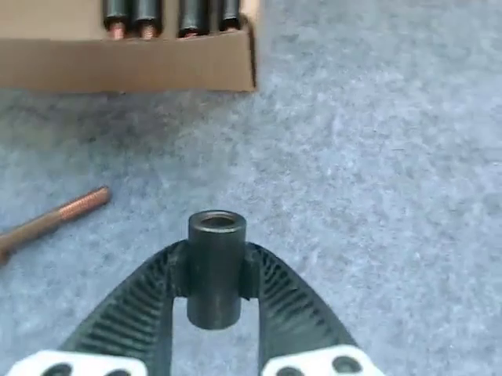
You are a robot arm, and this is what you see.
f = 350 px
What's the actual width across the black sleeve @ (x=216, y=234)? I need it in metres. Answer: 0.017m
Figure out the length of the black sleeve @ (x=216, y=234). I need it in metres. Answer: 0.040m
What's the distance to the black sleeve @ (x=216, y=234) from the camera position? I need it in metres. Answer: 0.112m
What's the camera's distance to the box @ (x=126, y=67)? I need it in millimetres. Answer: 178mm
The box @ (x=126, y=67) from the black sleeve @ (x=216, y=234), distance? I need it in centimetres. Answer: 11.3cm
